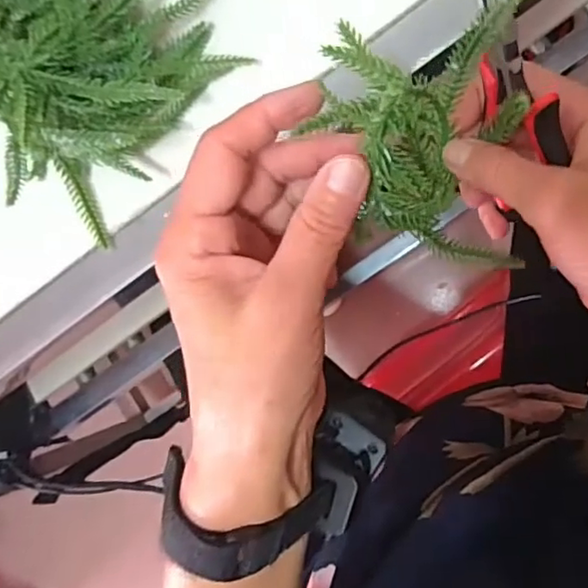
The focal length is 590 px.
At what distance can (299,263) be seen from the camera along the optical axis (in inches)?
8.18

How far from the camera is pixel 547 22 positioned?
1.506 ft

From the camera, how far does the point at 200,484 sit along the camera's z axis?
9.32 inches

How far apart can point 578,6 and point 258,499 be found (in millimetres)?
467

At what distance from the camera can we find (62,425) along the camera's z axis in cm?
66.8

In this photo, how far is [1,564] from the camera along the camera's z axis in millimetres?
1478

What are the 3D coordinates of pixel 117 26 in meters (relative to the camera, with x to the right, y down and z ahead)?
(-0.088, -0.144, 0.333)

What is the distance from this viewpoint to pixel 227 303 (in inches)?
8.63

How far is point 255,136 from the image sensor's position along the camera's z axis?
0.731 feet

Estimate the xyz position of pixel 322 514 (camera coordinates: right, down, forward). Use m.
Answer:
(0.017, 0.097, 0.276)

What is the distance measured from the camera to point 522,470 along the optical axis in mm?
299

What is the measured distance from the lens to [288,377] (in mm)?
212

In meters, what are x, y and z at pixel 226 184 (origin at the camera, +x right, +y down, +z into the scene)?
(-0.021, -0.041, 0.225)

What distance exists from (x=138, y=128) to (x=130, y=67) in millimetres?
33
